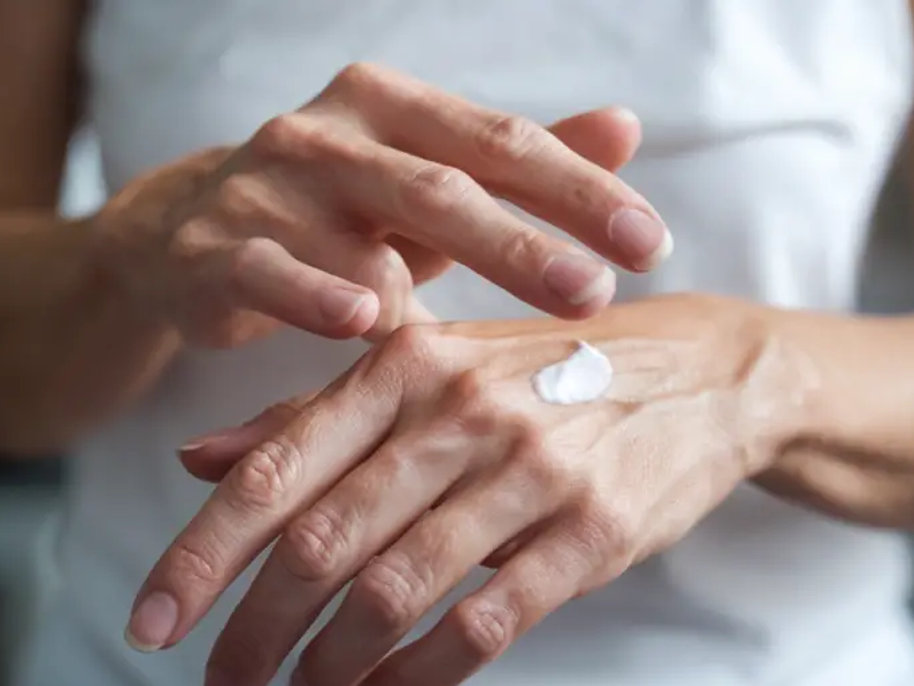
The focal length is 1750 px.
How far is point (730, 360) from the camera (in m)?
0.414
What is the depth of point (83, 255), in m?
0.462
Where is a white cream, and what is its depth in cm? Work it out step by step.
Position in the image: (575, 377)
Edges: (536, 392), (611, 364)
Size in the image = √((611 − 536)² + (392 − 364)²) = 80 px
Physical size ≈ 1.8 cm
Depth = focal length × physical size ÷ size in the image = 1750 × 1.8 ÷ 80 = 39.4 cm
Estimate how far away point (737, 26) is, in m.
0.459
